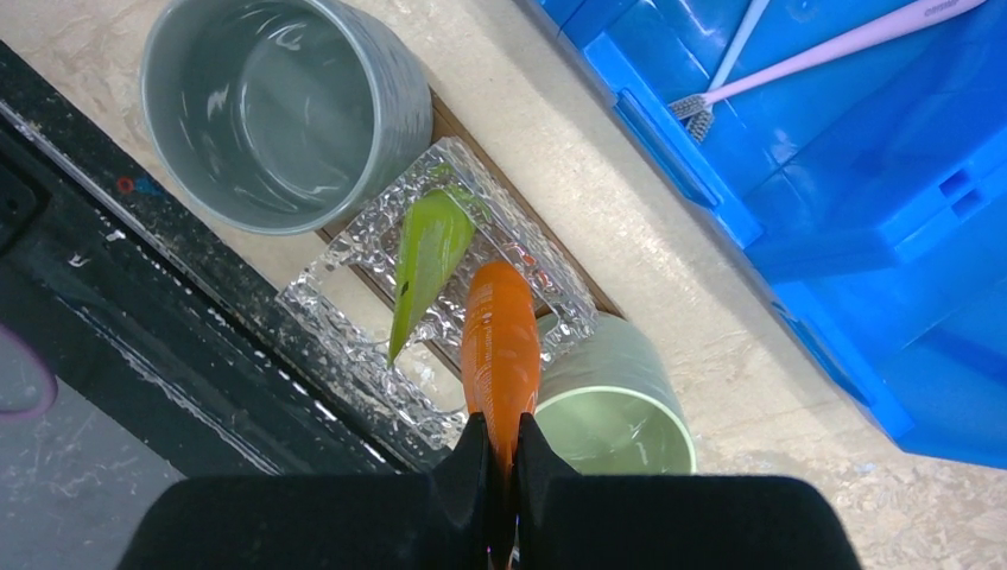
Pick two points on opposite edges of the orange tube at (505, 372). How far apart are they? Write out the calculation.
True size ≈ 2.4 cm
Opposite edges: (462, 372), (539, 372)
Size in pixels = 539 − 462 = 77 px
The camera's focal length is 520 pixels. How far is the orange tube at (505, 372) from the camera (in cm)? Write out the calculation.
Depth = focal length × true size / size in pixels = 520 × 2.4 / 77 = 16.2 cm
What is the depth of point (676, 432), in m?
0.239
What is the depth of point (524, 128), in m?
0.298
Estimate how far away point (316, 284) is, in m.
0.213
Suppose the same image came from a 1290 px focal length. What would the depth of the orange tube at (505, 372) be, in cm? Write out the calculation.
Depth = focal length × true size / size in pixels = 1290 × 2.4 / 77 = 40.2 cm
